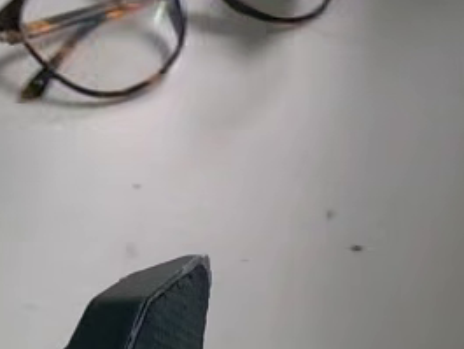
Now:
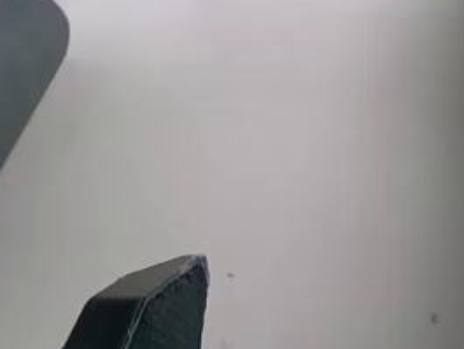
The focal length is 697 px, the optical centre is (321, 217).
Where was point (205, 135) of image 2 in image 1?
[106, 56]
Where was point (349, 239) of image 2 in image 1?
[249, 147]
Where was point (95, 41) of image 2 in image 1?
out of view
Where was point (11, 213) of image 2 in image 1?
out of view
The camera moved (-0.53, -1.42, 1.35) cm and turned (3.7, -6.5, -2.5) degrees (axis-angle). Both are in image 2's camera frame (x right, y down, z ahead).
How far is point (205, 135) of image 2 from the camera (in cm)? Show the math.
Match in image 1: (106, 56)
Lens distortion: small
Without the rotation = (106, 56) rotated by (-3.7, 6.5, 2.5) degrees = (198, 99)
Shift in y = 99 - 135 = -36 px
Pixels from centre = 99 - 217 = -118 px
Depth = (focal length * move down - pixels from centre * move ahead) / shift = (697 * (-1.42) - (-118) * 1.35) / (-36) = (-989.74 - (-159.3)) / (-36) = -830.44 / (-36) = 23.1 cm
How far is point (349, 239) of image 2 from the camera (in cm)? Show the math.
Match in image 1: (249, 147)
Lens distortion: small
Without the rotation = (249, 147) rotated by (-3.7, 6.5, 2.5) degrees = (331, 191)
Shift in y = 191 - 239 = -48 px
Pixels from centre = 191 - 217 = -26 px
Depth = (focal length * move down - pixels from centre * move ahead) / shift = (697 * (-1.42) - (-26) * 1.35) / (-48) = (-989.74 - (-35.1)) / (-48) = -954.64 / (-48) = 19.9 cm
